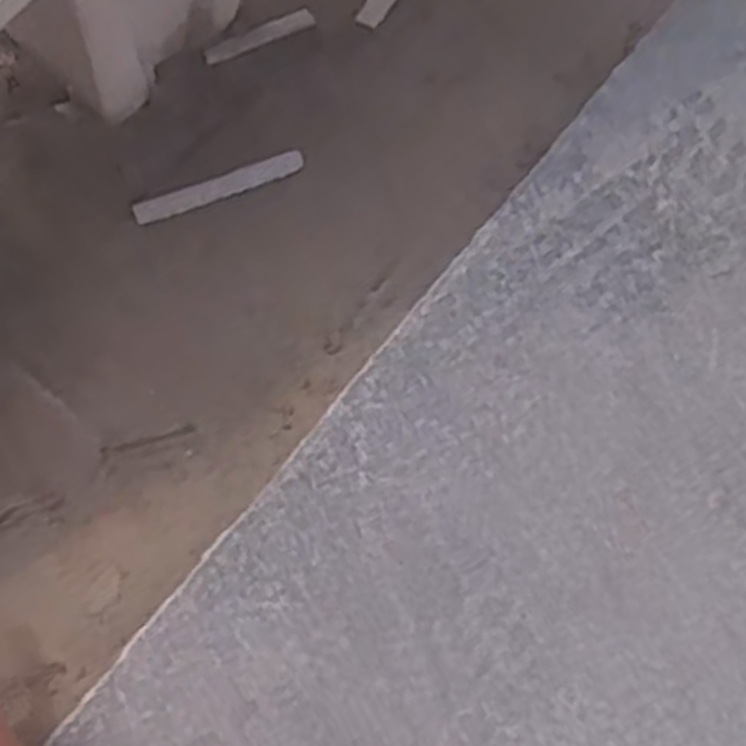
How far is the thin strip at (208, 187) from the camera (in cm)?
71.8
